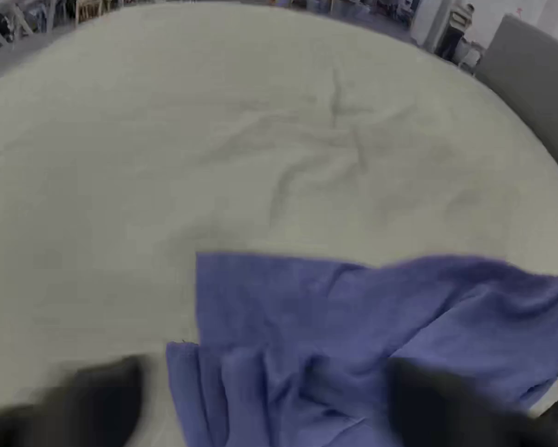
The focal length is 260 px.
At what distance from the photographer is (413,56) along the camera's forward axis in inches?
31.99

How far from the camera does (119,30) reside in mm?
517

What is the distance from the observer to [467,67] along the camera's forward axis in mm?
4550

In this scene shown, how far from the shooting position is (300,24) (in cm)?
71.3

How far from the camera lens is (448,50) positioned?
14.382 ft

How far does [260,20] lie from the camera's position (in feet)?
2.204
